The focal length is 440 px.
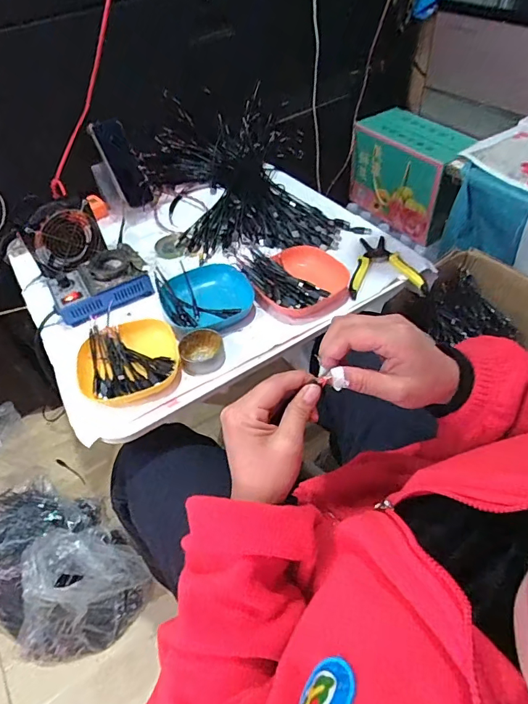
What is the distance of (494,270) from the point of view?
0.922m

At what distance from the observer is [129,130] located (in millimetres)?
883

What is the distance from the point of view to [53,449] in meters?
1.144

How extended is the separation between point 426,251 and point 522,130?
34.3cm

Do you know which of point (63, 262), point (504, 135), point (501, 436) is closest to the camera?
point (501, 436)

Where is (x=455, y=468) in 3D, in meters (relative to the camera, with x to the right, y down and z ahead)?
(0.151, 0.092, 0.349)

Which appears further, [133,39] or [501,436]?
[133,39]

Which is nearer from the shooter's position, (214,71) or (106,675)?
(106,675)

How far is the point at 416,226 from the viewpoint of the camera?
4.019 feet

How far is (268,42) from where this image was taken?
1.019 m

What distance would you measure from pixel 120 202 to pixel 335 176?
69.6cm

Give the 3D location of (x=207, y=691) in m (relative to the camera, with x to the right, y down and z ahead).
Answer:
(-0.039, 0.234, 0.305)

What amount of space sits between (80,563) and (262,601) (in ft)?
2.089

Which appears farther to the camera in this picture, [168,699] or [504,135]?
[504,135]

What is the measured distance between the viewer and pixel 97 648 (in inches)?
33.15

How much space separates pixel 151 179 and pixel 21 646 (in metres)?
0.960

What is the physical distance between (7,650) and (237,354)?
760mm

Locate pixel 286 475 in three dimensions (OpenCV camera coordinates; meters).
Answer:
(0.017, 0.095, 0.341)

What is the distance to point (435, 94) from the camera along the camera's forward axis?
3.813ft

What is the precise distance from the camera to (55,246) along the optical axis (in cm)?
77.4

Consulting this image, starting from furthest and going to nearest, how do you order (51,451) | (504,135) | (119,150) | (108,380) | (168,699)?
1. (51,451)
2. (504,135)
3. (119,150)
4. (108,380)
5. (168,699)

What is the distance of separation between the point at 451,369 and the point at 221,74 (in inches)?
36.68

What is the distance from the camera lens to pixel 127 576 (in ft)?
2.722
